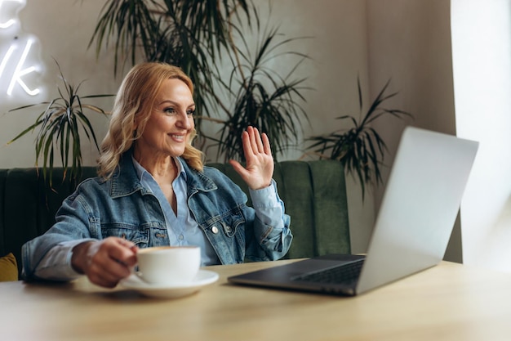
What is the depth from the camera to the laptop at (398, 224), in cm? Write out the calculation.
Opposite edges: (229, 280), (478, 144)
Physical size parallel to the image plane ≈ 44.4 cm
Size in the image = √((478 - 229)² + (280 - 144)²) = 284 px
Focal length ≈ 580 px
Distance from the camera = focal length · physical size / size in the image = 580 · 44.4 / 284 = 90.7 cm
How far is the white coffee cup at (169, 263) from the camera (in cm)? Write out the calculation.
Opposite edges: (137, 265), (200, 265)
Physical size parallel to the image plane ≈ 9.7 cm
Size in the image = 200 - 137 = 63 px
Distance from the camera = focal length · physical size / size in the image = 580 · 9.7 / 63 = 89.3 cm
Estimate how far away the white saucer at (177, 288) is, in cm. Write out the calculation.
Opposite edges: (120, 284), (219, 278)
Physical size parallel to the image plane ≈ 15.2 cm
Size in the image = √((219 - 120)² + (284 - 278)²) = 99 px
Distance from the camera = focal length · physical size / size in the image = 580 · 15.2 / 99 = 89.1 cm
